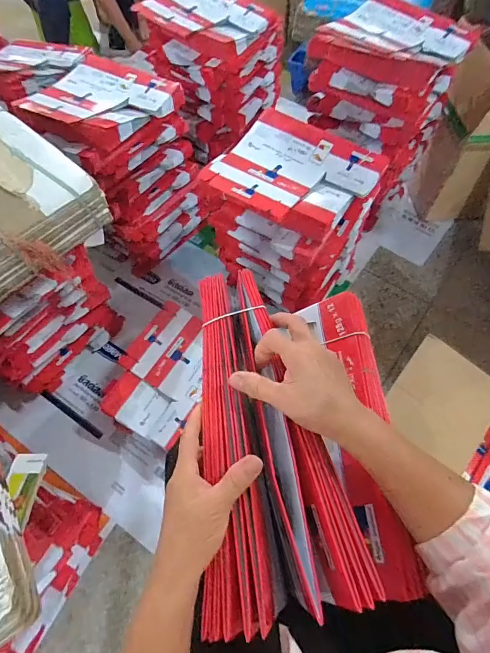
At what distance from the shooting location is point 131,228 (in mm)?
1131

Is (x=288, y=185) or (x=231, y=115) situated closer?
(x=288, y=185)

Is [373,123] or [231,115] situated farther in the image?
[231,115]

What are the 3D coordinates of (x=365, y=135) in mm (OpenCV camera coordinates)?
(357, -567, 1109)

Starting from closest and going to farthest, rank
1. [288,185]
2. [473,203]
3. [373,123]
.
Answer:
[288,185]
[373,123]
[473,203]

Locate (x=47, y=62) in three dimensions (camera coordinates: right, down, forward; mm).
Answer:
(-686, -916, 1299)

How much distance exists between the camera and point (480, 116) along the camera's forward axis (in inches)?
42.76

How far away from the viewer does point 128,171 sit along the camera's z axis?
1020mm

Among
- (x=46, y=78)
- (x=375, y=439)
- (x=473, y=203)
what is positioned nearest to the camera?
(x=375, y=439)

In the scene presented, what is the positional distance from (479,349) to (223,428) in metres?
1.173

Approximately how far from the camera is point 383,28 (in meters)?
1.092

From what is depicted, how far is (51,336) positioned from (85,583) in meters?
0.603

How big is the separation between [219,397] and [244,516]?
0.114m

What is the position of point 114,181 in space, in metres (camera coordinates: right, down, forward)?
(-0.352, -0.391, 1.009)

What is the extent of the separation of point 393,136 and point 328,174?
334 millimetres

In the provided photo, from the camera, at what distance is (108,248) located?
1.265 metres

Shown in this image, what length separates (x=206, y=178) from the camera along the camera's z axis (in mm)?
886

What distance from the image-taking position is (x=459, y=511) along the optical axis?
1.066 feet

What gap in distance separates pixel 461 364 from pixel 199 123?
3.751 ft

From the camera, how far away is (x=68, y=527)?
76.5 centimetres

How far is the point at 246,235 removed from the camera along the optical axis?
38.84 inches

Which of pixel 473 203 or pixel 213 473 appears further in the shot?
pixel 473 203

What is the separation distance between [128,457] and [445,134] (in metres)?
1.428
